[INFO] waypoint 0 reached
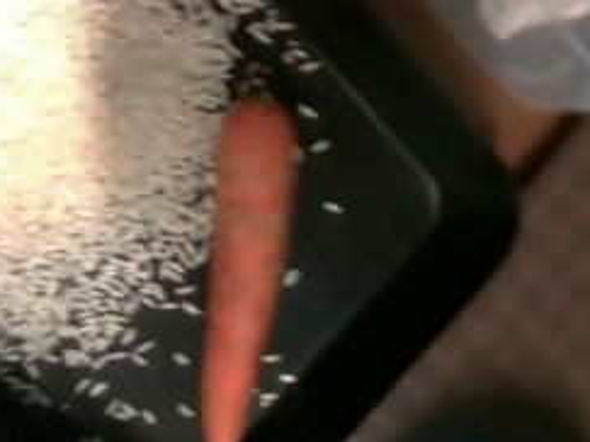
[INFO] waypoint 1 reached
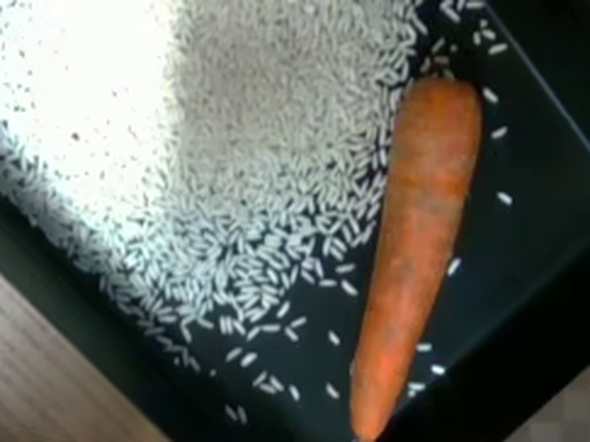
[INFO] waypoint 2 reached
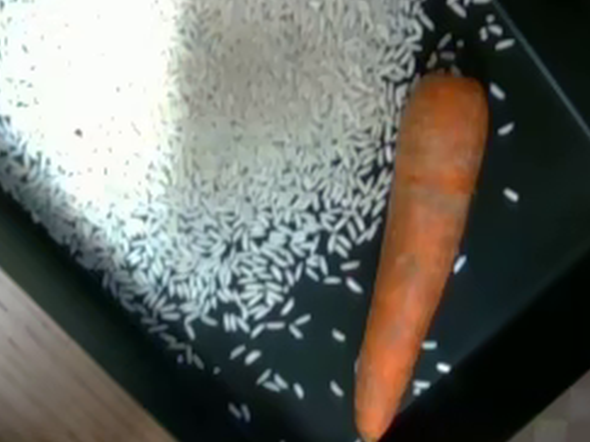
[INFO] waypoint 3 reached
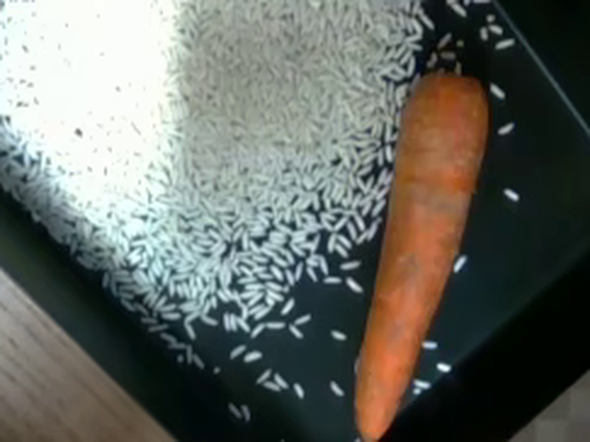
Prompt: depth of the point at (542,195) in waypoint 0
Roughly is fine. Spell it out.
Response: Thirteen inches.

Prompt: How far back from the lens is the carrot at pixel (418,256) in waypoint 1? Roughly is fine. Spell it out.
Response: Ten inches.

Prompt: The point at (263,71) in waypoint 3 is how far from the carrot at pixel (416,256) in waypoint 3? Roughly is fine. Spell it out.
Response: Three inches.

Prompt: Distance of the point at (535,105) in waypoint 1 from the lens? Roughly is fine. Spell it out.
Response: Eleven inches.

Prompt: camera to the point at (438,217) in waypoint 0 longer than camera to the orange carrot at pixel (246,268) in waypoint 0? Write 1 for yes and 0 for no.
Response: 1

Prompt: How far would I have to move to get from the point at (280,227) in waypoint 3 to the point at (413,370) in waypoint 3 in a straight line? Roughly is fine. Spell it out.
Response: Three inches.

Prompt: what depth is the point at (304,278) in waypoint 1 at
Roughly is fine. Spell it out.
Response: Eleven inches.

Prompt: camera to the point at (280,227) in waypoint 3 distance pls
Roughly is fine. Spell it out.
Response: Eleven inches.

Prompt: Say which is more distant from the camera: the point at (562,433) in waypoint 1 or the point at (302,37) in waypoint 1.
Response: The point at (562,433) in waypoint 1.

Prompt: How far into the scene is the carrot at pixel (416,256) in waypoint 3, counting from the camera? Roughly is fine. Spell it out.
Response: Ten inches.

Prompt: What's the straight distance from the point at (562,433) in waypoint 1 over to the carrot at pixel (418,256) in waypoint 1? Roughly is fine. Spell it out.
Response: Four inches.

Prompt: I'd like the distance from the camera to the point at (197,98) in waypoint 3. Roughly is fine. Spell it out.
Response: Ten inches.

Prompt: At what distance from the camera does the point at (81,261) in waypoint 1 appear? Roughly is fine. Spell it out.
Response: Ten inches.

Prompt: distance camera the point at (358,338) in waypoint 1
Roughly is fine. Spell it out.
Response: Eleven inches.

